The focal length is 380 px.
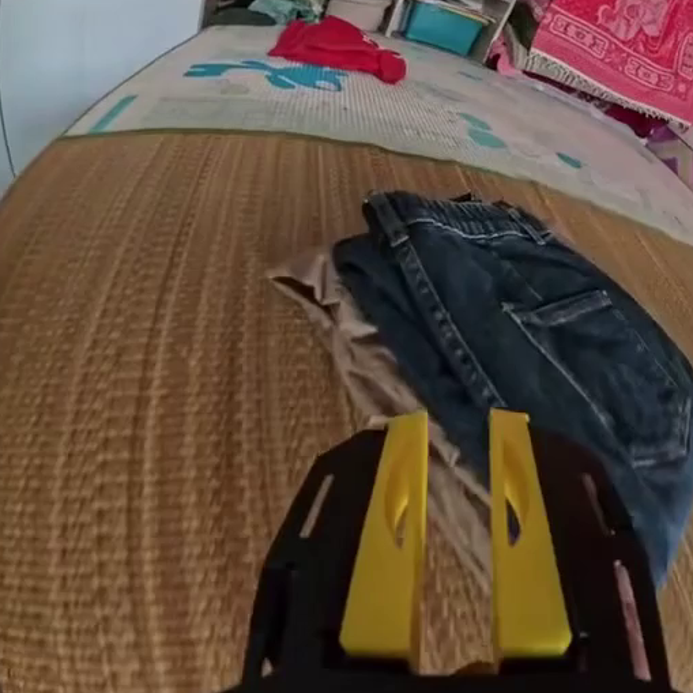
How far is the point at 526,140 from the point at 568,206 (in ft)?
0.935

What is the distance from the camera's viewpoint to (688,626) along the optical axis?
0.185m

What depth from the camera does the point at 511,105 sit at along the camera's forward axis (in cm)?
97.0

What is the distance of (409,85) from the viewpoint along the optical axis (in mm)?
866

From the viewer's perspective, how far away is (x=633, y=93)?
1.116 metres

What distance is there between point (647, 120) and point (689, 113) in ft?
0.645

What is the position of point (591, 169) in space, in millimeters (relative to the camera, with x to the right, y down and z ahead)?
(565, -472, 794)

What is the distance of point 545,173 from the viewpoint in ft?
2.233

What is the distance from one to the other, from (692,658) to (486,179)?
70.0cm

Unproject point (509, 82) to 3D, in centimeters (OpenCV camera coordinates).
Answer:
(51.9, -101.9, 121.0)

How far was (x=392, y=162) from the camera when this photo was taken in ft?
1.829

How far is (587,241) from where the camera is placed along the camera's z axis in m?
0.541

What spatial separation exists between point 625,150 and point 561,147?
0.541 m

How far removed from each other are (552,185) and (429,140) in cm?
24.7

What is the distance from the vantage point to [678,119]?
1.109 metres

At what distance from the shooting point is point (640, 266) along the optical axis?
0.540 m

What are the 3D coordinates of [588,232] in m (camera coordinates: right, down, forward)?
(0.394, -0.213, 0.566)
